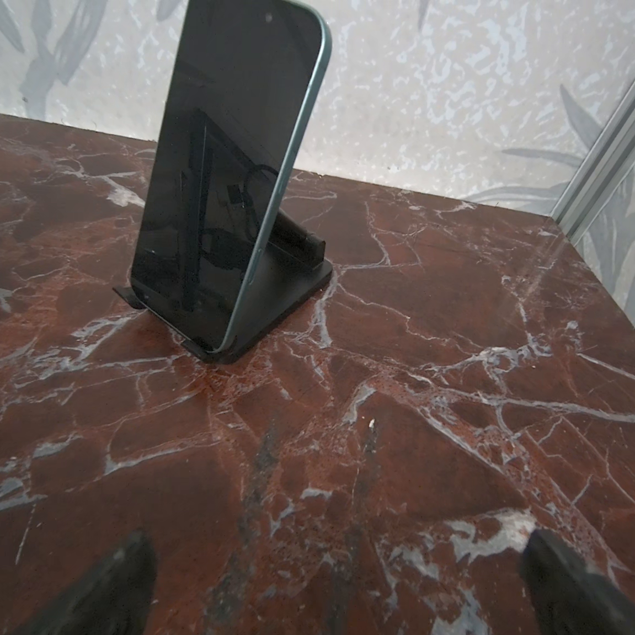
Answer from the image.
If the goal is clearance from the black phone stand at [294, 270], is the correct sideways move for the gripper right or left?
A) right B) left
-> A
Does a forward move of 20 inches leave the gripper's fingertips short of the black phone stand at [294, 270]?
A) Yes B) No
-> B
